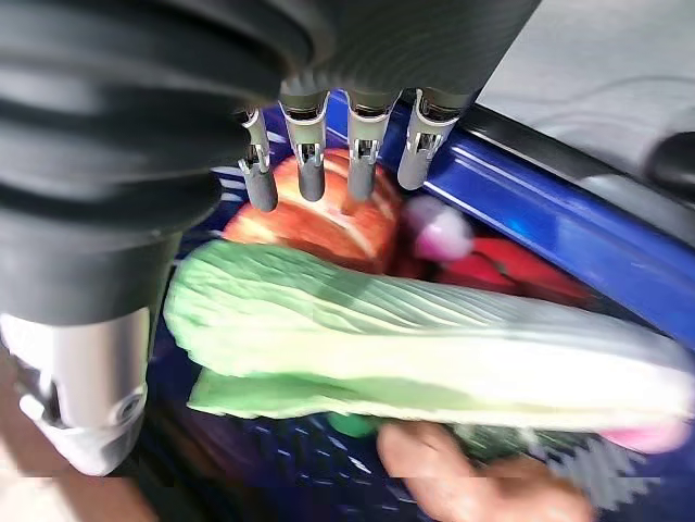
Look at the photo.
So how far away from us is point (105, 333) in this picture?
Roughly 6.1 centimetres from the viewpoint.
Calculate the distance from point (267, 297) to point (415, 166).
About 9.6 centimetres, straight-line.
At what distance from the camera does point (123, 30) appear?
I'd estimate 3.7 centimetres.
Is the separation between point (39, 319) and the camera under 3 centimetres? Write 1 for yes and 0 for no.
0
